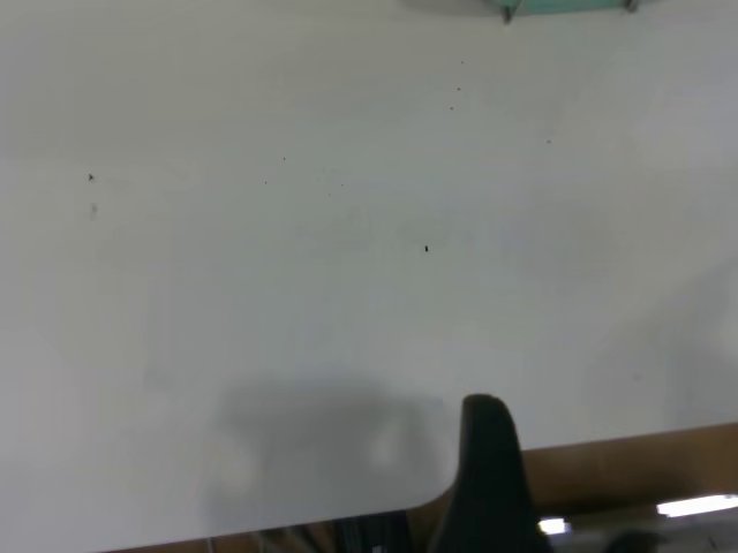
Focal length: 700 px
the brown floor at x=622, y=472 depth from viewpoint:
408 mm
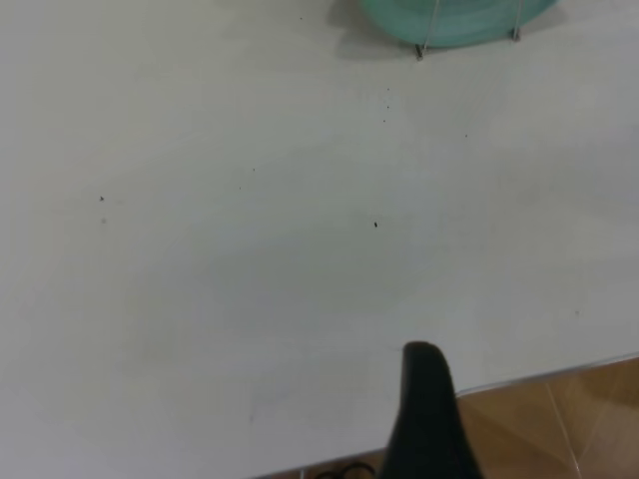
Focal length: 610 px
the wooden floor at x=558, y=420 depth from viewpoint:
382 mm
